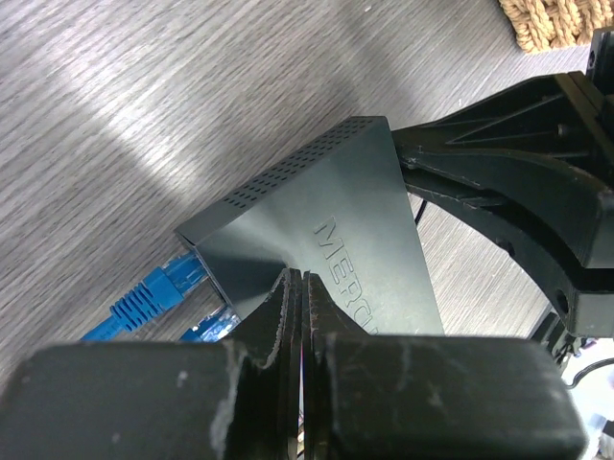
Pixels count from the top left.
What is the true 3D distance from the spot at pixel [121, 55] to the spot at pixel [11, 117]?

3.8 centimeters.

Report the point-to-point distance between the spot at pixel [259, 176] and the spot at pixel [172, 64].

5.3 centimeters.

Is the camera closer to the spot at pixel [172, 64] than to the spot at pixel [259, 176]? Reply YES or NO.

YES.

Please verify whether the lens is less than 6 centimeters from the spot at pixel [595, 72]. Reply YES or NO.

NO.

